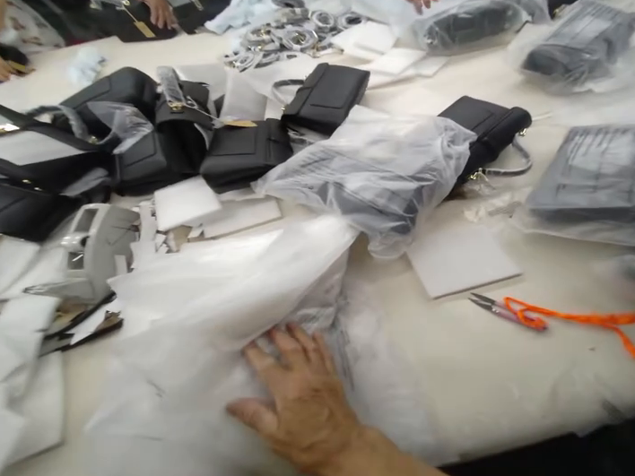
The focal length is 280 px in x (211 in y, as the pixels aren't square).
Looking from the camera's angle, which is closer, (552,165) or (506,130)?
(552,165)

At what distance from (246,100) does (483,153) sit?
1.780 feet

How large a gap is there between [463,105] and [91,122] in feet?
2.57

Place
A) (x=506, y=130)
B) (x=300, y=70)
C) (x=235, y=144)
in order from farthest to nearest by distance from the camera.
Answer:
(x=300, y=70), (x=235, y=144), (x=506, y=130)

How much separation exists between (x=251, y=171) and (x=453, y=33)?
715 mm

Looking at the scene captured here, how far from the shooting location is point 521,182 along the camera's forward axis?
0.44 metres

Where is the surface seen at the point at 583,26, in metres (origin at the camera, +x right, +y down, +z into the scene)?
(0.542, -0.573, 0.406)

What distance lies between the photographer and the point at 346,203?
0.40m

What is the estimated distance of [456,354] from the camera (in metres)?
0.38

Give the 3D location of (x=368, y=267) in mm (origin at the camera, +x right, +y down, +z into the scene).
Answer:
(84, 62, 453)

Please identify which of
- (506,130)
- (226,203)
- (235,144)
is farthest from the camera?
(226,203)

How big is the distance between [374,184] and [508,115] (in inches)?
12.07

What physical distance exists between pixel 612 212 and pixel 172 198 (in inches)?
28.42

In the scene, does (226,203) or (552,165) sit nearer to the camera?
(552,165)

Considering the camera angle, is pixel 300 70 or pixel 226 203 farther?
pixel 300 70

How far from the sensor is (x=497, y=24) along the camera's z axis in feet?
1.82

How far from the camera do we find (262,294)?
334 millimetres

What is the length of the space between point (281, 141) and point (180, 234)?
31.9 cm

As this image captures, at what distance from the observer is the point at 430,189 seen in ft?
1.20

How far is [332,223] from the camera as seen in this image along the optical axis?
40.1 centimetres

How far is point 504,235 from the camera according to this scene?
400mm

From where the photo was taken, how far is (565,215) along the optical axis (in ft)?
1.07

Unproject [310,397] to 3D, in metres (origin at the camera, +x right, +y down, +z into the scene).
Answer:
(-0.003, 0.203, 0.310)
